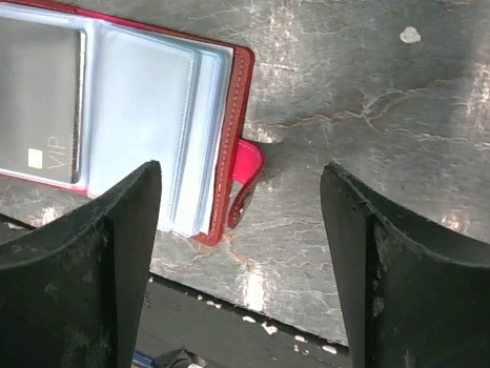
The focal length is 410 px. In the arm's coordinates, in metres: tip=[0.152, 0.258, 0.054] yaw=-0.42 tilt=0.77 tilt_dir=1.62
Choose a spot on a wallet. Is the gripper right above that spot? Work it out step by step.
Wallet: at (94, 96)
Spot straight below the gripper: (280, 143)
Error right in the picture ≈ -0.097 m
Error up in the picture ≈ 0.019 m
Picture right, in the arm's axes = (cos(yaw), sin(yaw)) = (cos(-0.42), sin(-0.42)) = (0.913, -0.408)
Picture up, in the arm's axes = (-sin(yaw), cos(yaw)) = (0.408, 0.913)
Move = error right × picture right + error up × picture up = -0.097 × (0.913, -0.408) + 0.019 × (0.408, 0.913) = (-0.081, 0.057) m
Target = tip + move = (0.152, 0.258) + (-0.081, 0.057) = (0.071, 0.315) m
Distance to move = √((-0.081)² + 0.057²) = 0.099 m
Lined up (within 0.02 m)? 0.099 ≥ 0.02, so no
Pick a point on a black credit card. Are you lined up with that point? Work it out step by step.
Black credit card: at (35, 59)
Spot straight below the gripper: (280, 143)
Error right in the picture ≈ -0.147 m
Error up in the picture ≈ 0.037 m
Picture right, in the arm's axes = (cos(yaw), sin(yaw)) = (cos(-0.42), sin(-0.42)) = (0.913, -0.408)
Picture up, in the arm's axes = (-sin(yaw), cos(yaw)) = (0.408, 0.913)
Move = error right × picture right + error up × picture up = -0.147 × (0.913, -0.408) + 0.037 × (0.408, 0.913) = (-0.119, 0.094) m
Target = tip + move = (0.152, 0.258) + (-0.119, 0.094) = (0.033, 0.352) m
Distance to move = √((-0.119)² + 0.094²) = 0.152 m
Lined up (within 0.02 m)? 0.152 ≥ 0.02, so no
